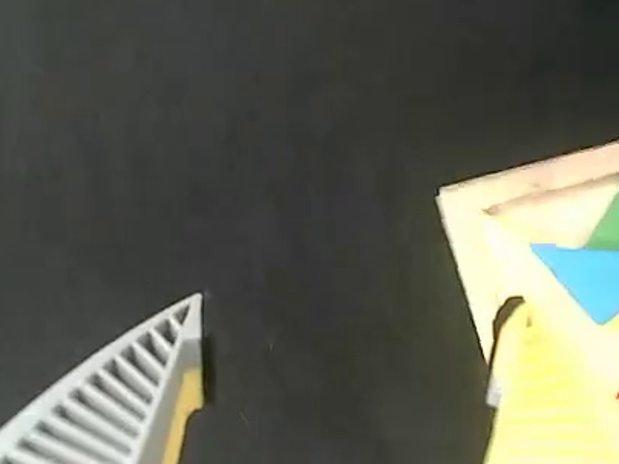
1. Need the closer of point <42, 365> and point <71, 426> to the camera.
point <71, 426>
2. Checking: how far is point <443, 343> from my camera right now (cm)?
25.2
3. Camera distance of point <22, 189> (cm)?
27.7
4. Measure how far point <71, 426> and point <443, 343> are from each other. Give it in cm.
17.9
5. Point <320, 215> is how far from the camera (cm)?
26.1
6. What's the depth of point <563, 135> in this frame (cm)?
25.3
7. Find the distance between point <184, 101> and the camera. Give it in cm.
27.1
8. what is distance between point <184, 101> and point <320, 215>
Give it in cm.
7.1
